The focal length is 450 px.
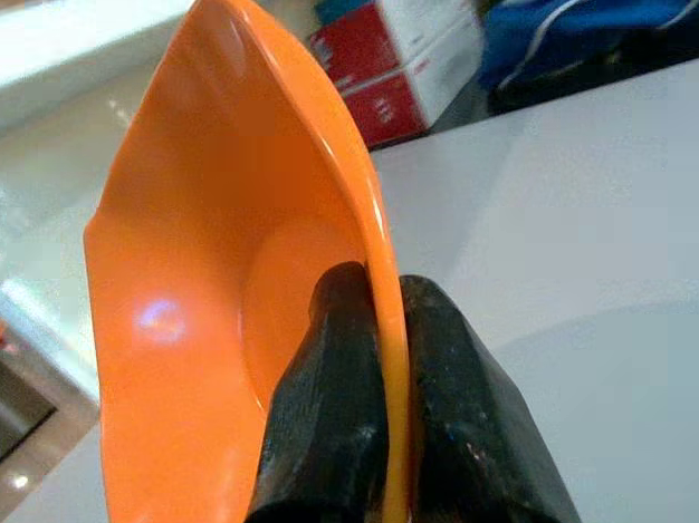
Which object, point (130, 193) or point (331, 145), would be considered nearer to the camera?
point (331, 145)

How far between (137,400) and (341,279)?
0.16 meters

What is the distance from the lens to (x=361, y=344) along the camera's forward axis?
64 millimetres

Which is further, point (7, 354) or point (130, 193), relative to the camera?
point (7, 354)

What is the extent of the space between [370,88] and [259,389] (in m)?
0.63

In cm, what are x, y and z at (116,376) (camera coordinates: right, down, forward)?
(-10.3, 5.1, 19.9)

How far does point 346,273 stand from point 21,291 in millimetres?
469

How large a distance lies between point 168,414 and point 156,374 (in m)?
0.02

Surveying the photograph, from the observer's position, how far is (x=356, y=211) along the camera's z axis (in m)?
0.07

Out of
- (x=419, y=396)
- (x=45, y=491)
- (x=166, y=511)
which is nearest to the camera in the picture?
(x=419, y=396)

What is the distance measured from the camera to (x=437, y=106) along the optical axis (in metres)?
0.76

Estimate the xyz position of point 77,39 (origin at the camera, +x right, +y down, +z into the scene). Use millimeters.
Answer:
(-229, -187, 374)

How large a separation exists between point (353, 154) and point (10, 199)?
0.48 meters

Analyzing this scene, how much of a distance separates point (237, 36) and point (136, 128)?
0.08m

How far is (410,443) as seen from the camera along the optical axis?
64 mm

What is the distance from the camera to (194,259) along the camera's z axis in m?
0.19

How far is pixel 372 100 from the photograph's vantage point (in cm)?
72.8

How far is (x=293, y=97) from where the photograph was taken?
7.4 centimetres

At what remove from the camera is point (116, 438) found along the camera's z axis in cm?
19.2

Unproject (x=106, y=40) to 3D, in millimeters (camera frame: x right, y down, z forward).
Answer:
(-215, -196, 394)

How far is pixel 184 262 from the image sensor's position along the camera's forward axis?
7.65 inches

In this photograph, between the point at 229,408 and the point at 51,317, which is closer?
the point at 229,408

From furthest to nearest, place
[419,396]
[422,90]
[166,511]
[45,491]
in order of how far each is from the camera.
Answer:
1. [422,90]
2. [45,491]
3. [166,511]
4. [419,396]
